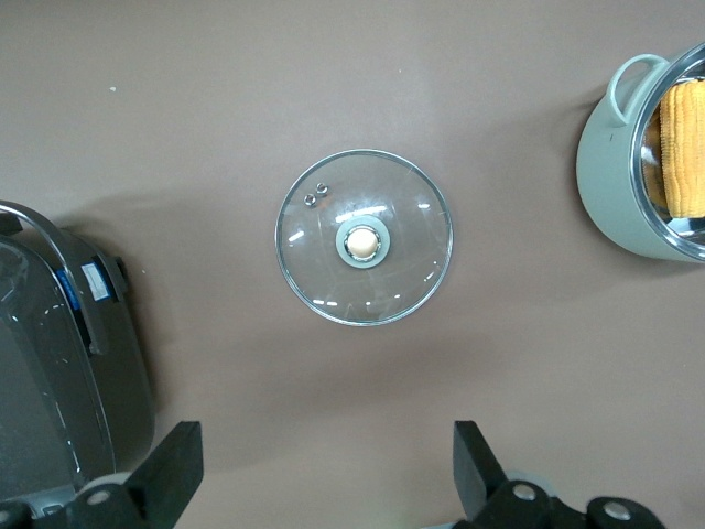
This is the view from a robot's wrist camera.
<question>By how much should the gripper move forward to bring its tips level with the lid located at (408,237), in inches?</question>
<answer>around 16.7 inches</answer>
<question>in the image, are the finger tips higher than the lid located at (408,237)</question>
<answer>no</answer>
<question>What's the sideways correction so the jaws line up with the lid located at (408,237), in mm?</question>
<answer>80 millimeters to the right</answer>
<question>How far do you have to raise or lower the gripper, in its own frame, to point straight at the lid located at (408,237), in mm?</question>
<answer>69 millimeters up</answer>
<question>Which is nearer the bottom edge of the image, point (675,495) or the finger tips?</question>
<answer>point (675,495)</answer>
